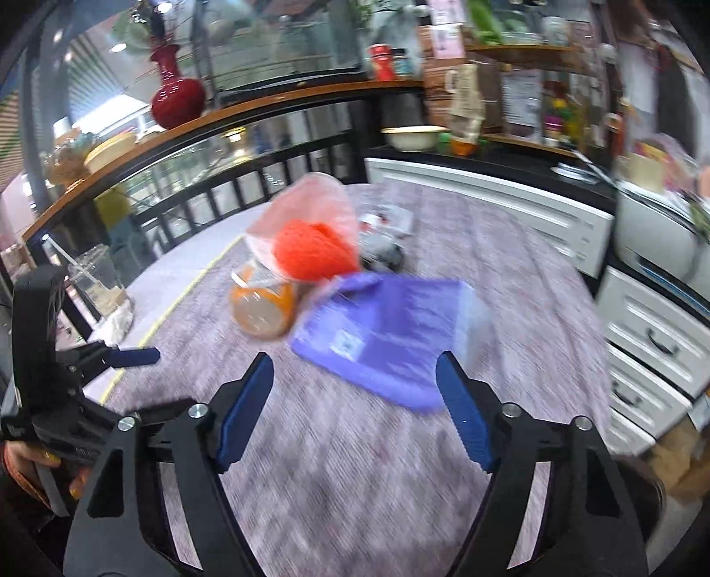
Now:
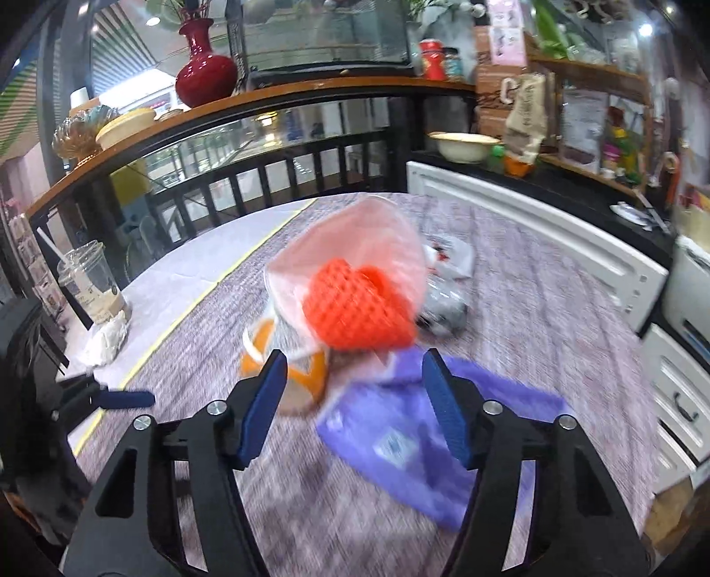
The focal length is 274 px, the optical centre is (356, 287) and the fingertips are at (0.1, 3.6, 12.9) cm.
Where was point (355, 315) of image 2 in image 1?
[311, 254]
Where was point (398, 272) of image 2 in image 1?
[338, 223]
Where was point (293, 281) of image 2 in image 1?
[265, 241]
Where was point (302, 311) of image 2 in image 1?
[273, 257]
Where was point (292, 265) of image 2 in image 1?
[263, 230]
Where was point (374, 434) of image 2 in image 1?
[331, 338]
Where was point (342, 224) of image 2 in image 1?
[296, 197]
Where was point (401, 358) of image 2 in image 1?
[347, 280]
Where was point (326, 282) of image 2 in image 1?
[289, 235]
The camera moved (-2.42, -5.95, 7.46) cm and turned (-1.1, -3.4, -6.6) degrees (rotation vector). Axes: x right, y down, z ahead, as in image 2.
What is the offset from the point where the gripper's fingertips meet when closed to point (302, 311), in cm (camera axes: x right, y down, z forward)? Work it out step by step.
Same point in image 1: (273, 257)
Lens distortion: small
With the camera's turn undone = (273, 257) rotated by (1.1, 3.4, 6.6) degrees = (294, 244)
Shift in y = 244 - 311 = -67 px
Pixels from centre = 244 - 287 = -43 px
Depth = (focal length × move down - pixels from centre × move ahead) / shift = (274 × (-5.95) - (-43) × 7.46) / (-67) = (-1630.3 - (-320.78)) / (-67) = -1309.52 / (-67) = 19.5 cm
Right of the camera = (x - centre x) × depth / focal length = (302 - 356) × 19.5 / 274 = -3.8 cm
Down from the camera = (y - centre y) × depth / focal length = (311 - 287) × 19.5 / 274 = 1.7 cm
From the fingertips = (right, down, depth) - fingertips = (-3.8, 1.7, 19.5) - (0.1, 3.6, 12.9) = (-3.9, -1.9, 6.6) cm
Between the fingers? no
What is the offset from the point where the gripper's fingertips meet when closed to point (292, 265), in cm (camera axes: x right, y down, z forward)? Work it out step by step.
Same point in image 1: (263, 230)
Lens distortion: too large to triangulate
Depth by eye ≈ 19.6 cm
Right of the camera = (x - centre x) × depth / focal length = (292 - 356) × 19.6 / 274 = -4.6 cm
Down from the camera = (y - centre y) × depth / focal length = (265 - 287) × 19.6 / 274 = -1.6 cm
From the fingertips = (right, down, depth) - fingertips = (-4.6, -1.6, 19.6) - (0.1, 3.6, 12.9) = (-4.7, -5.2, 6.7) cm
Between the fingers? no
